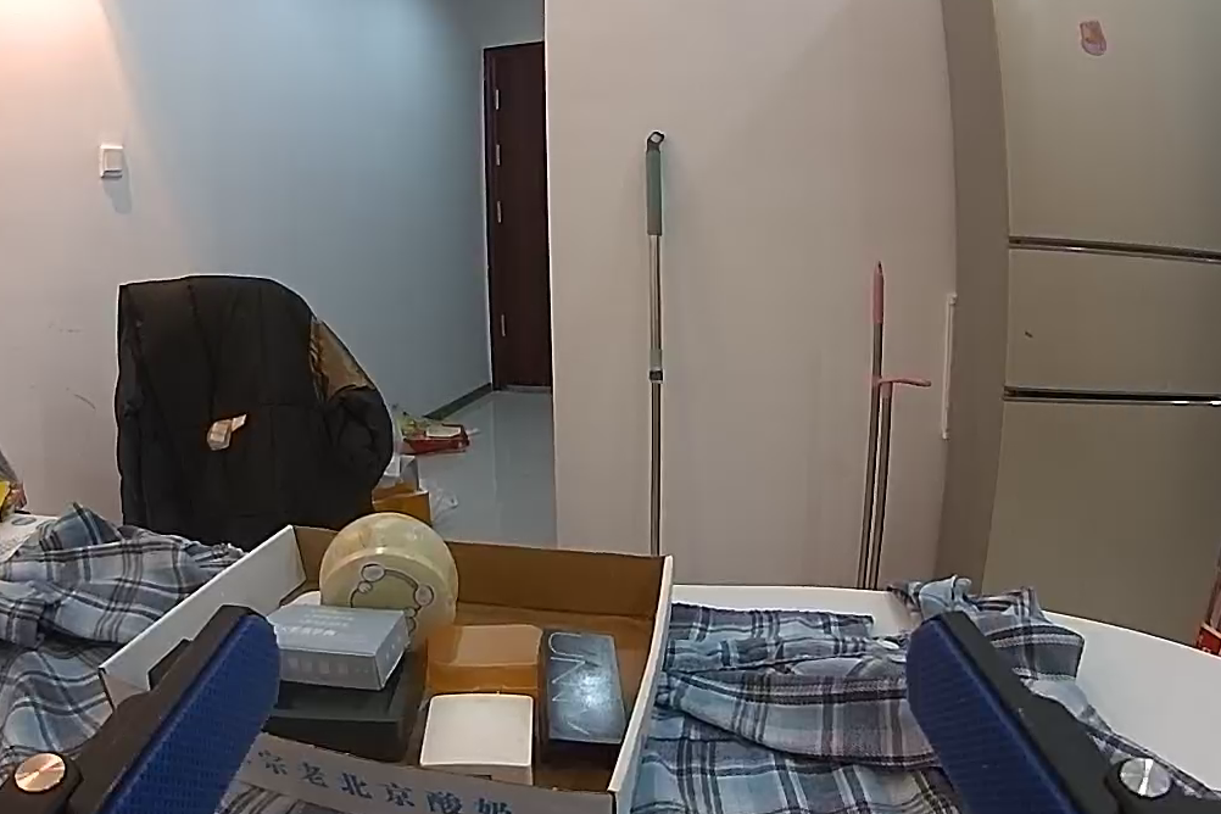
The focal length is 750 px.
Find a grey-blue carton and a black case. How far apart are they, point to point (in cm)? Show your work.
Grey-blue carton: pixel (338, 645), depth ≈ 30.1 cm
Black case: pixel (585, 681), depth ≈ 30.9 cm
Gap in the image plane ≈ 10.9 cm
Depth gap = 30.9 − 30.1 = 0.8 cm
Distance = √(gap in the image plane² + depth gap²) = √(10.9² + 0.8²) = 10.9 cm
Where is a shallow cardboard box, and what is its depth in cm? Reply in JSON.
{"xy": [457, 803], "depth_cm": 23.9}
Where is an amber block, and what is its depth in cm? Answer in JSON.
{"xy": [484, 645], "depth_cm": 35.0}
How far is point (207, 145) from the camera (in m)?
2.188
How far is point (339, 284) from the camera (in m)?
3.076
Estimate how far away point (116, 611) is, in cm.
37.3
